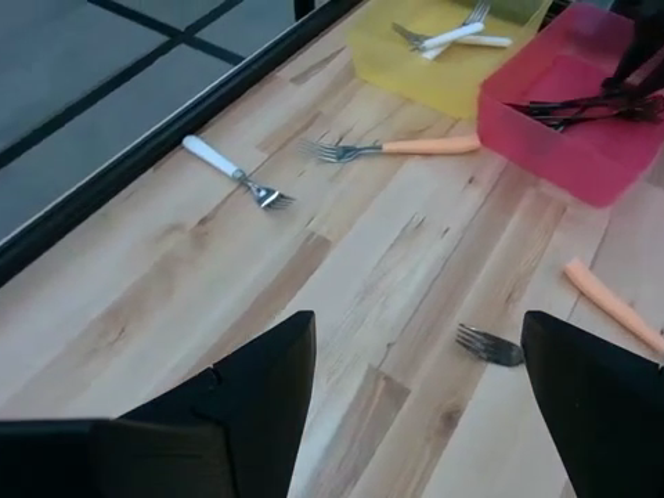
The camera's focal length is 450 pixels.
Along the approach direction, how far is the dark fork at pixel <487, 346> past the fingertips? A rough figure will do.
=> 24 cm.
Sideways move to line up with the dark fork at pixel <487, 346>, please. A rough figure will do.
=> Right 8 cm.
